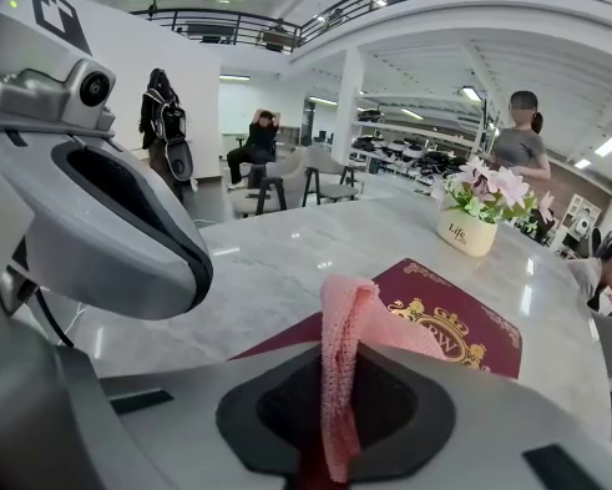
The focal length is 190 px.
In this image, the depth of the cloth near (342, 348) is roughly 0.08 m.
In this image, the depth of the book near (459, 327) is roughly 0.12 m.
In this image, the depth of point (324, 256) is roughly 0.28 m.
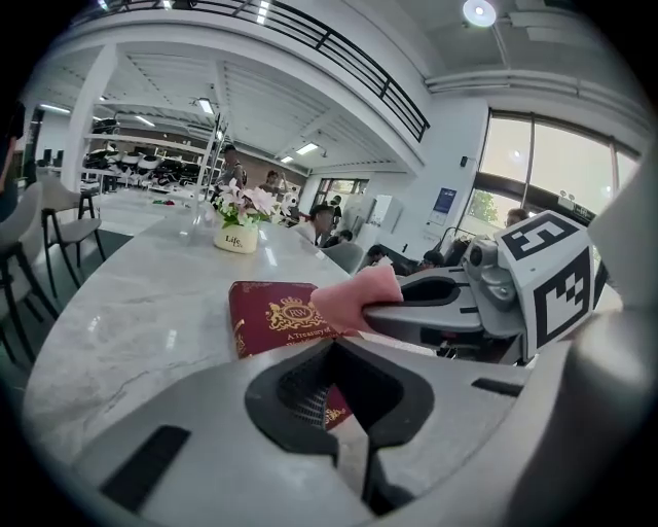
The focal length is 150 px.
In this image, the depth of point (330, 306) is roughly 0.16 m.
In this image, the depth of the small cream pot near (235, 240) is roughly 0.39 m.
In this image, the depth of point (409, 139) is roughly 2.22 m.
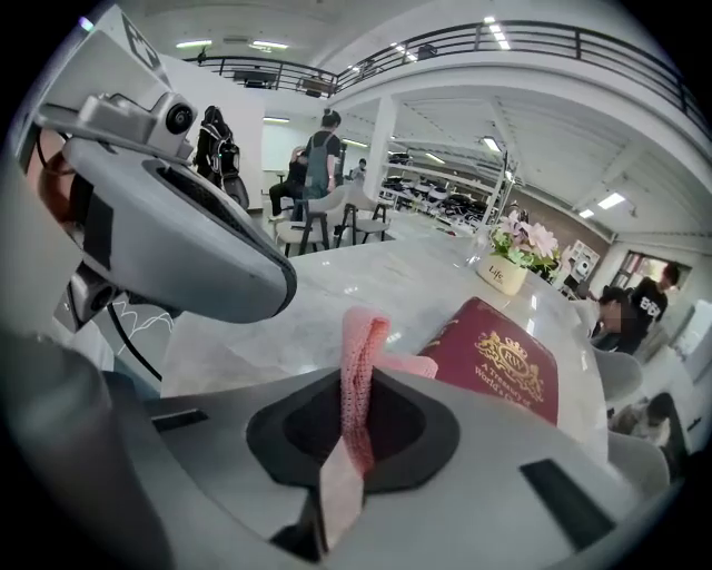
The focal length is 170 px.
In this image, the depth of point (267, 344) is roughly 0.16 m.
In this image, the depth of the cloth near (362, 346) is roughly 0.09 m.
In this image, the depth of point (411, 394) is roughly 0.06 m.
